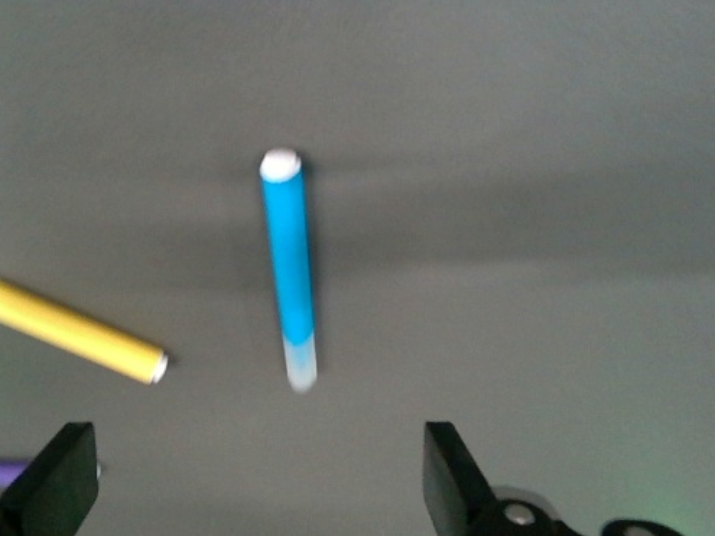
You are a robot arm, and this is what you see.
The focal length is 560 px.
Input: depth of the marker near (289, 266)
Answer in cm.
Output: 24 cm
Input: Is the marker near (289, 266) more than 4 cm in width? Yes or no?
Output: no
